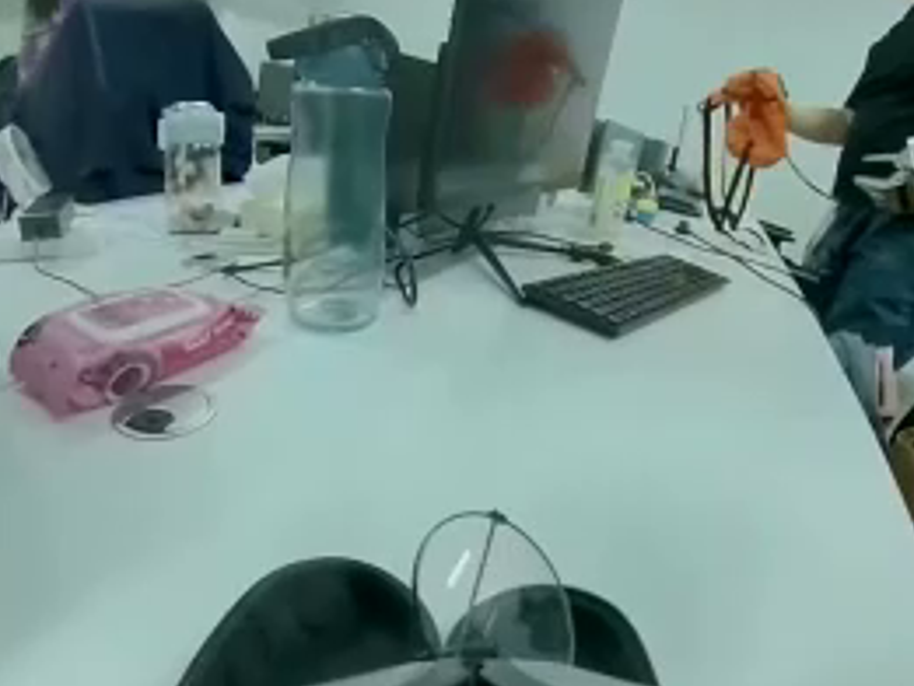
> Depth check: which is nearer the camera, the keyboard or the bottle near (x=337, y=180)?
bottle
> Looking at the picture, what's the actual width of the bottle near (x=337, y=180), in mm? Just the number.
76
